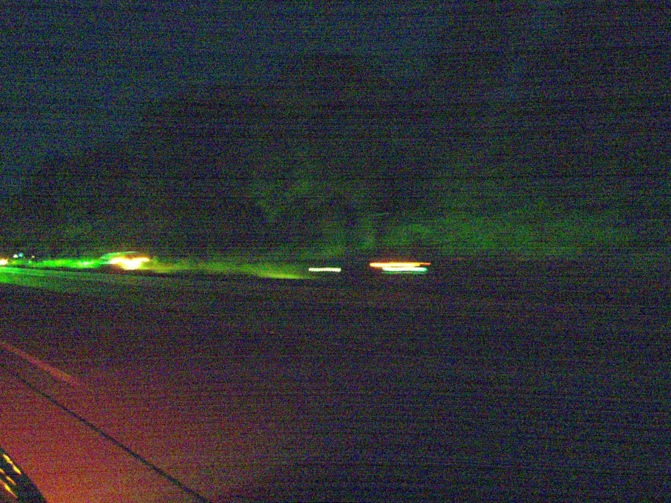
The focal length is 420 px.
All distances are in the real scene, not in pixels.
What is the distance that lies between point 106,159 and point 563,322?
199ft

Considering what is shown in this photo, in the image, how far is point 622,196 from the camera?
24.0 m

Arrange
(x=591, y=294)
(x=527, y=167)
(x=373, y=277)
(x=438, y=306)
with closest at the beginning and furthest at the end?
(x=591, y=294) → (x=438, y=306) → (x=373, y=277) → (x=527, y=167)

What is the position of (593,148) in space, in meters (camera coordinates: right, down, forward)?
(16.98, -6.60, 27.76)

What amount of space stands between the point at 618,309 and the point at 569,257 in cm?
1973

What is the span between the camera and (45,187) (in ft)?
236

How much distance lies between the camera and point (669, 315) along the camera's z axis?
16.0 feet

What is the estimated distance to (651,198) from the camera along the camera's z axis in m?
23.5

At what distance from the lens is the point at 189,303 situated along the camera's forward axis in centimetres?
1083

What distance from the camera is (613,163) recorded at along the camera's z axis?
22.2 metres

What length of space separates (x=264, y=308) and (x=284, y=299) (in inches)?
21.9

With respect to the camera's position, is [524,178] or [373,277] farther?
[524,178]

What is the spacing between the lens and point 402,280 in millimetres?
8493

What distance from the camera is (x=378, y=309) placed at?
754 cm

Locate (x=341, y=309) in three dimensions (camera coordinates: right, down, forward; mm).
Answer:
(111, 1150, 8474)

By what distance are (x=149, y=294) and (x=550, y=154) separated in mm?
21972

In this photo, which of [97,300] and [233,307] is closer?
[233,307]

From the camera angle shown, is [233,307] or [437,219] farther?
[437,219]

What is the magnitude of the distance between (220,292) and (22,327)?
13.6ft

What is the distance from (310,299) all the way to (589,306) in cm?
486

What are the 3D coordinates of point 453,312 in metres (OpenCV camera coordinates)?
(1.82, 0.91, 6.50)

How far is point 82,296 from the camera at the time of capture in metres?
15.4

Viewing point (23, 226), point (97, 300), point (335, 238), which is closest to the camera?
point (97, 300)
